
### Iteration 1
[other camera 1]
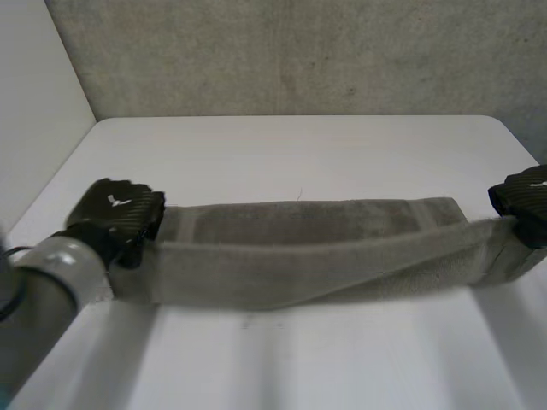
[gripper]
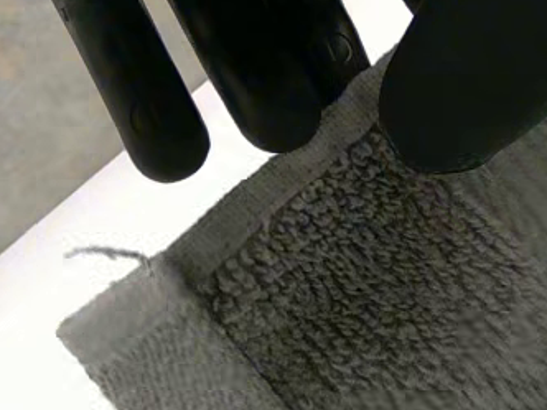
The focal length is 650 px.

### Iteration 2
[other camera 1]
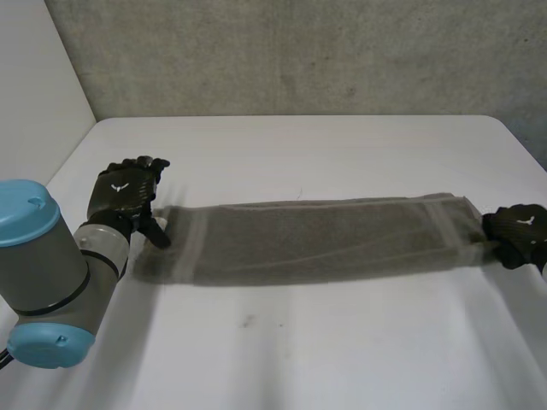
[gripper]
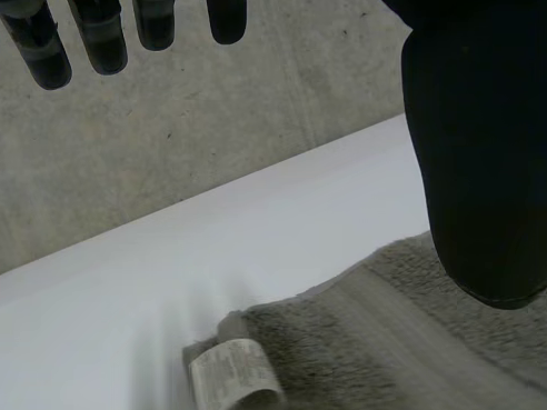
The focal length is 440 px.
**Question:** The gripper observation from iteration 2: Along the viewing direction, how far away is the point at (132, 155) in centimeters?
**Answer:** 63.5cm.

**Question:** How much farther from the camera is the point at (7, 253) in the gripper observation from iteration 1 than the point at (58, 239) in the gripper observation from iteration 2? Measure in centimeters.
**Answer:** 11.4cm.

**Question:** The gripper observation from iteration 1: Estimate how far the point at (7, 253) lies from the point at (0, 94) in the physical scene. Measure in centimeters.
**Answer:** 17.4cm.

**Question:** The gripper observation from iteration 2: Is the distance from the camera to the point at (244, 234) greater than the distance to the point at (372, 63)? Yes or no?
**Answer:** No.

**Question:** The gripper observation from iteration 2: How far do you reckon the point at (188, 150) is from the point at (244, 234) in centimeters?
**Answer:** 23.9cm.

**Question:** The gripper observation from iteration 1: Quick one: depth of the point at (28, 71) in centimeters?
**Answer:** 69.4cm.

